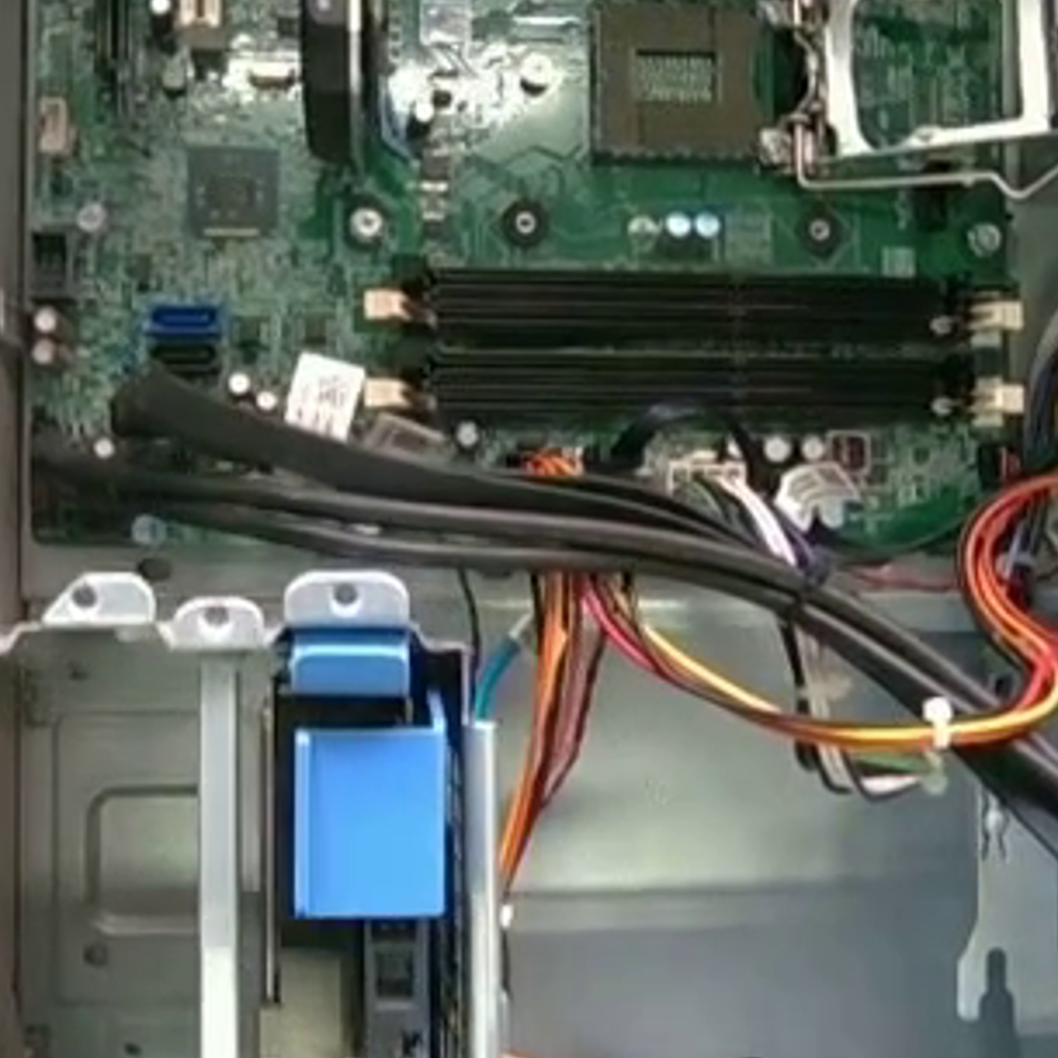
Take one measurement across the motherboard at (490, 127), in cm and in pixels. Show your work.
Real span: about 23.1 cm
Endpoints: (35, 121), (999, 134)
Span in pixels = sqrt((999 - 35)^2 + (134 - 121)^2) = 964 px
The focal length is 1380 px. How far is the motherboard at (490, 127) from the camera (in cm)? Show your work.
Depth = focal length * real span / span in pixels = 1380 * 23.1 / 964 = 33.1 cm
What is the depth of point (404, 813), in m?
0.19
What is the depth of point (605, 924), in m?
0.35
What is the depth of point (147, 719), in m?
0.34
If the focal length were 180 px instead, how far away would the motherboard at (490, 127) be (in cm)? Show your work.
Depth = focal length * real span / span in pixels = 180 * 23.1 / 964 = 4.3 cm
